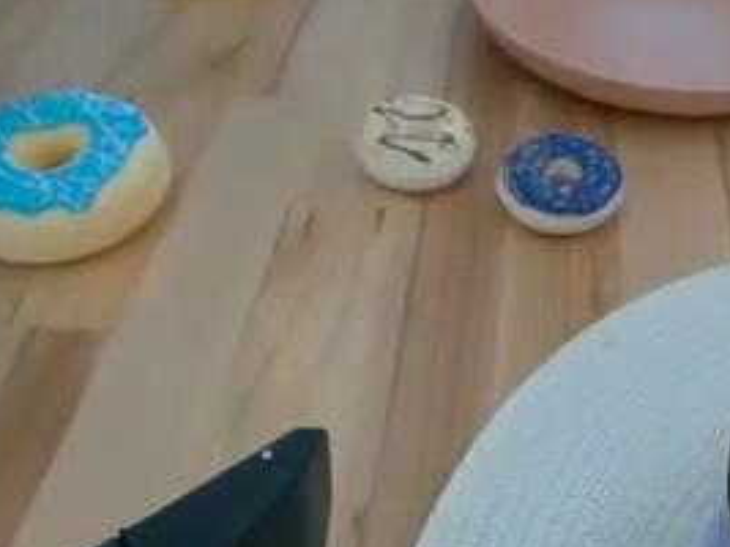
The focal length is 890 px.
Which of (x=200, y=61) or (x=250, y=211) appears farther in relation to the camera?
(x=200, y=61)

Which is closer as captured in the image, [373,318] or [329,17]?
[373,318]

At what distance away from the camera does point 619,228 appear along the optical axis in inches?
13.18

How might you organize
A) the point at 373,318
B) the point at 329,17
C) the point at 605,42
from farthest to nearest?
the point at 329,17 → the point at 605,42 → the point at 373,318

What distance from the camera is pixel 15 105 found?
1.182 ft

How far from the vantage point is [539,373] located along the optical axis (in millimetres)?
284

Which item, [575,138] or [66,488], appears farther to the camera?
[575,138]

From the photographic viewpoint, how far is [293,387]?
28.9 cm

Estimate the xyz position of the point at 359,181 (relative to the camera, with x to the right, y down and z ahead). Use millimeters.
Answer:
(-1, -37, 364)

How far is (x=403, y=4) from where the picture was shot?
0.469 meters

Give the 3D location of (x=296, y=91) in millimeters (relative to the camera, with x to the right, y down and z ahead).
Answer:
(-30, -82, 413)

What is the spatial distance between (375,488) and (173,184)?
16.7cm

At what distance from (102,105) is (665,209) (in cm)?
22.4

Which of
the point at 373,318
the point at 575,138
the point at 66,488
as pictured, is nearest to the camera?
the point at 66,488

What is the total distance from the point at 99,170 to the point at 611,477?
20.6 cm

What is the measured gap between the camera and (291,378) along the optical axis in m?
0.292

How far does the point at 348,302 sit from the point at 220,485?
22.8cm

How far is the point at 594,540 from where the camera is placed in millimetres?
238

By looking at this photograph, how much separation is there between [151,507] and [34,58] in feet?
0.875

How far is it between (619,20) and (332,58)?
0.145 metres

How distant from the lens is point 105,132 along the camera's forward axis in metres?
0.347

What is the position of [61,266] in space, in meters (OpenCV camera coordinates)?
(-0.110, -0.002, 0.337)

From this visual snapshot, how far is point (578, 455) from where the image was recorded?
10.20 inches
